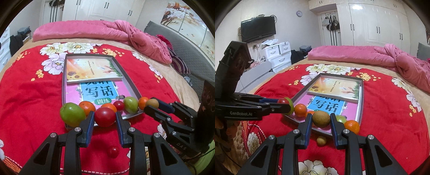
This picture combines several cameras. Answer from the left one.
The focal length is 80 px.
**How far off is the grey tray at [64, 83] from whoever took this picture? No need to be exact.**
Roughly 21 cm.

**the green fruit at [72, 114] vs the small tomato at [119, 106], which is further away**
That's the small tomato.

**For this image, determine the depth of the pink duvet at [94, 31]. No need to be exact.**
Roughly 55 cm.

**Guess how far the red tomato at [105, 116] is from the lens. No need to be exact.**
The depth is 11 cm.

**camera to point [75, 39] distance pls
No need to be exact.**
I'd say 51 cm.

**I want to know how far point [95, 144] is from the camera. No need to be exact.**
16 cm or so.

